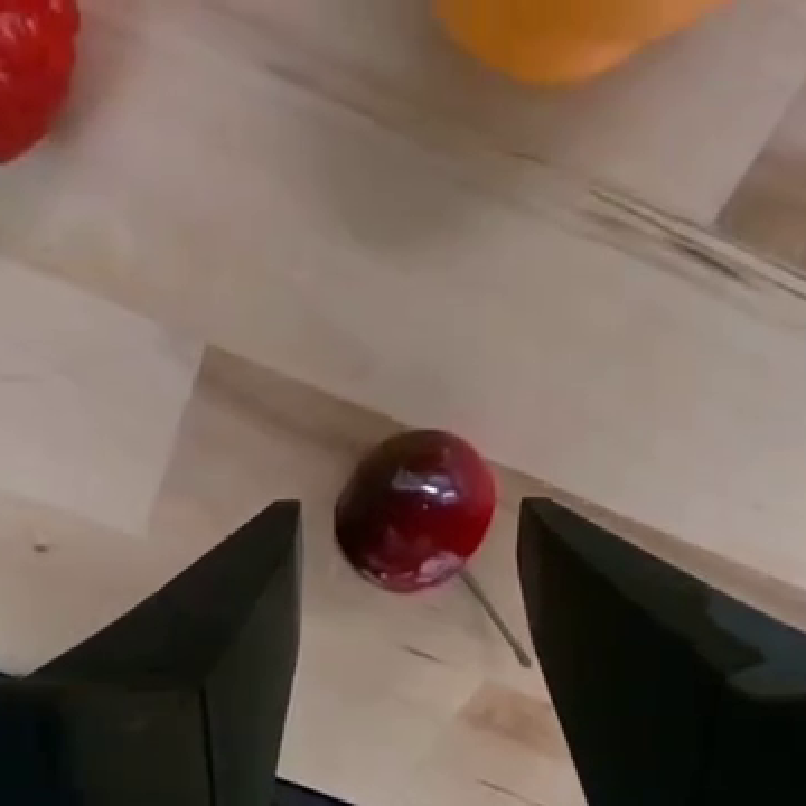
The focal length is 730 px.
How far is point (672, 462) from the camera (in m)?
0.108
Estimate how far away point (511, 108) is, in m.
0.088
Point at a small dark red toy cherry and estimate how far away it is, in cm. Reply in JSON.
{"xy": [415, 507], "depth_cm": 9.9}
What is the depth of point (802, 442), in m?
0.103
